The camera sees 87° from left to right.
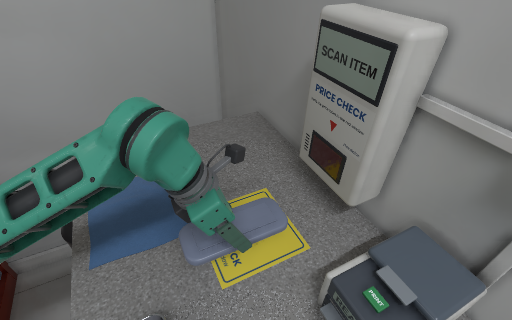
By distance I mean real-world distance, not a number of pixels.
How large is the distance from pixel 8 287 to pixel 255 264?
1523 mm

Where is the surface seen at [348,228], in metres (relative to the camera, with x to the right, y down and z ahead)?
(0.211, 0.156, 0.617)

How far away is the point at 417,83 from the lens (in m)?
0.410

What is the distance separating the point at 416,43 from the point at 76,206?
473 millimetres

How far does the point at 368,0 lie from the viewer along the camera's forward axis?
0.487m

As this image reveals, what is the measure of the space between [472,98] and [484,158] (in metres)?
0.088

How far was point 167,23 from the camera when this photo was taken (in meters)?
1.105

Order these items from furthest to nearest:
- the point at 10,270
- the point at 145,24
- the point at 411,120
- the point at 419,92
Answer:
the point at 10,270 → the point at 145,24 → the point at 411,120 → the point at 419,92

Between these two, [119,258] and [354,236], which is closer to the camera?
[119,258]

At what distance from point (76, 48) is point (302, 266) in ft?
3.609

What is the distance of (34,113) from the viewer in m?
1.075

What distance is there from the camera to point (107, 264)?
538 mm

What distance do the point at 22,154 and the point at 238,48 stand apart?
1.005m

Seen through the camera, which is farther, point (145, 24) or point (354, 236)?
point (145, 24)

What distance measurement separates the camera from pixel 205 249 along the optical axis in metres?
0.454

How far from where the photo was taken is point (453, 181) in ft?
1.435

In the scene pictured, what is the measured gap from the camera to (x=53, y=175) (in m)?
0.300

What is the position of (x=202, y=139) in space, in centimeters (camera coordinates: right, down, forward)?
(-17.4, -6.7, 88.1)

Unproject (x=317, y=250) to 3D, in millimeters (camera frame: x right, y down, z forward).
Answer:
(130, 191, 571)

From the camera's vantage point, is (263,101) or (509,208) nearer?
(509,208)

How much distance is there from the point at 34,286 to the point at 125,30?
4.500 ft

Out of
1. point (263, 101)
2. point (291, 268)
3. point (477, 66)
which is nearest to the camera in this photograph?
point (477, 66)

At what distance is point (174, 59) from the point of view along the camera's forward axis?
47.17 inches
